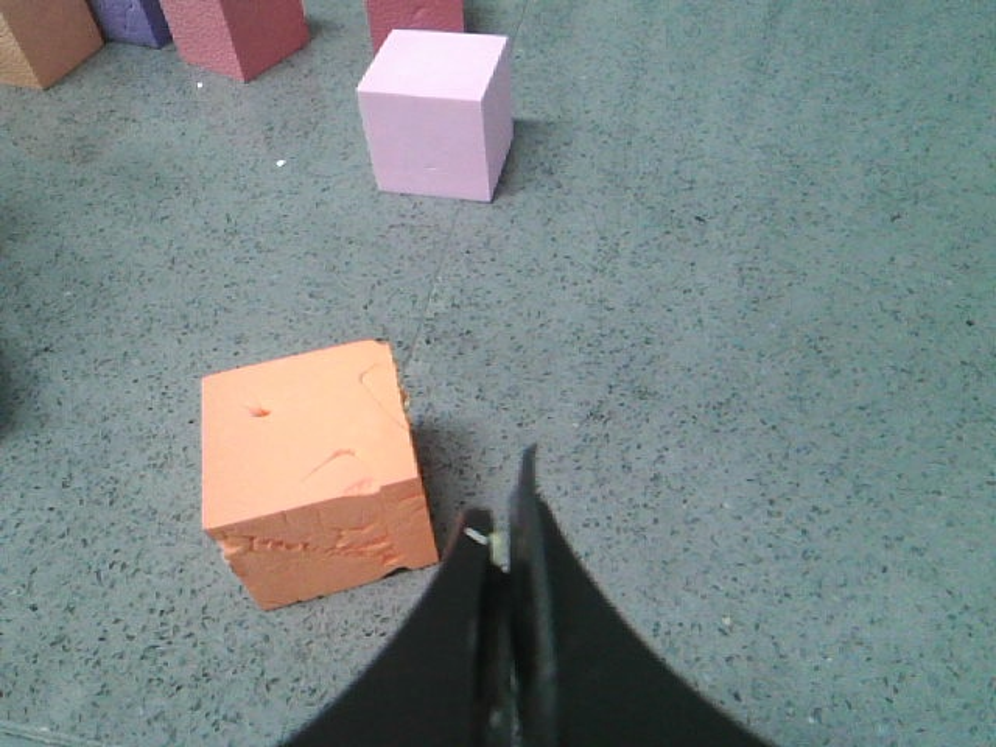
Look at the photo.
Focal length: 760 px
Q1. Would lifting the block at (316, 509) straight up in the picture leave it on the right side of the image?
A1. no

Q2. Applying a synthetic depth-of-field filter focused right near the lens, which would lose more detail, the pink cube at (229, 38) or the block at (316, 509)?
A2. the pink cube

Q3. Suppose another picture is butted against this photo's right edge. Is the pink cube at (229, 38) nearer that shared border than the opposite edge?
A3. no

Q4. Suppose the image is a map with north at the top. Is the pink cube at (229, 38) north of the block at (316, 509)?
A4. yes

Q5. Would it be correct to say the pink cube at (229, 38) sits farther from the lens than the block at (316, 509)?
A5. yes

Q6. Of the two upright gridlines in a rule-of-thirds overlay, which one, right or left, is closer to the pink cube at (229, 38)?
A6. left

